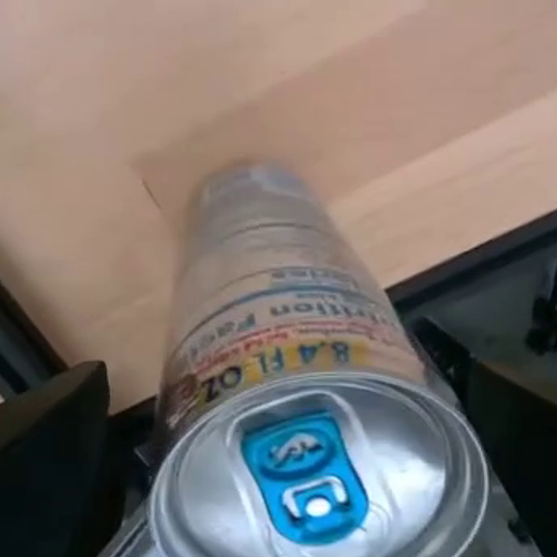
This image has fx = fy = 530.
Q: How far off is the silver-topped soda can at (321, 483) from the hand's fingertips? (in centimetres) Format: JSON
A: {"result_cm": 3.1}
